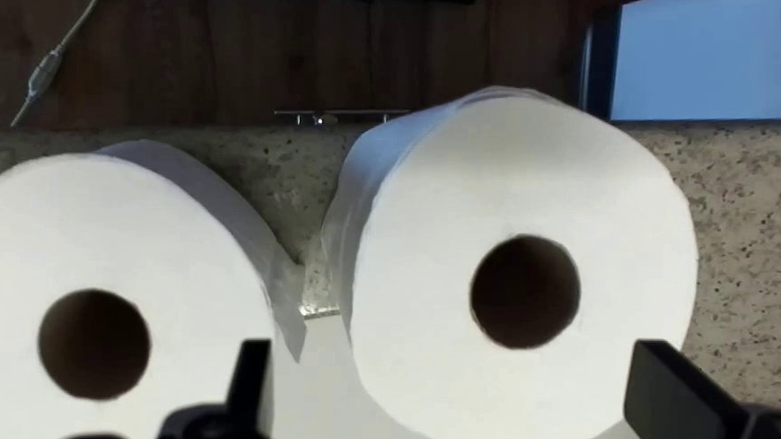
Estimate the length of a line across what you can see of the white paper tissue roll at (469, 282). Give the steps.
True size ≈ 12.9 cm
Edge pixels: (344, 316), (691, 224)
Apparent size = √((691 - 344)² + (316 - 224)²) = 359 px
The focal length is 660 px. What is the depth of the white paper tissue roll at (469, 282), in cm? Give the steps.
Distance from the camera = focal length · true size / apparent size = 660 · 12.9 / 359 = 23.7 cm
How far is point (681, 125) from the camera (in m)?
0.350
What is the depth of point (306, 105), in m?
1.177
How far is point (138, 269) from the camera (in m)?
0.231
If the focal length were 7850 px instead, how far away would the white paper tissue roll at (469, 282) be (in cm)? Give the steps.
Distance from the camera = focal length · true size / apparent size = 7850 · 12.9 / 359 = 282.1 cm
